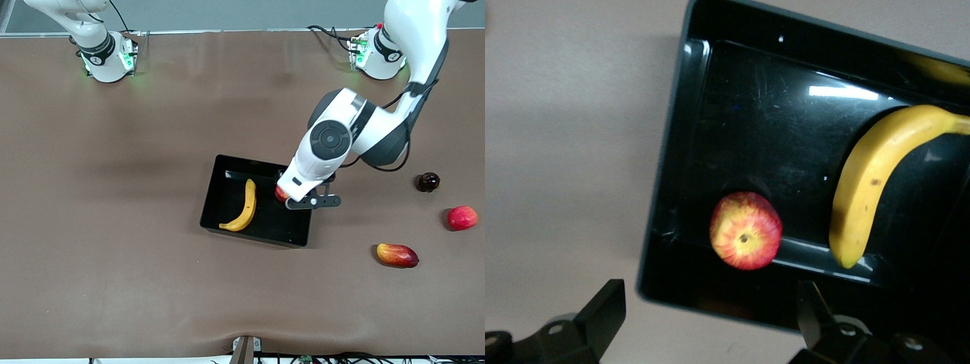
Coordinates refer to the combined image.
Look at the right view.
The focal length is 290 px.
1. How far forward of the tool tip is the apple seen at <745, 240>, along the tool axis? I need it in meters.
0.106 m
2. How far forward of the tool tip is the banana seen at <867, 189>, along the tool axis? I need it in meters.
0.121 m
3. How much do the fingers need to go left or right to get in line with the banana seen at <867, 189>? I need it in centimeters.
right by 14.2 cm
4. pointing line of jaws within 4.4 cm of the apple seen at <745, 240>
yes
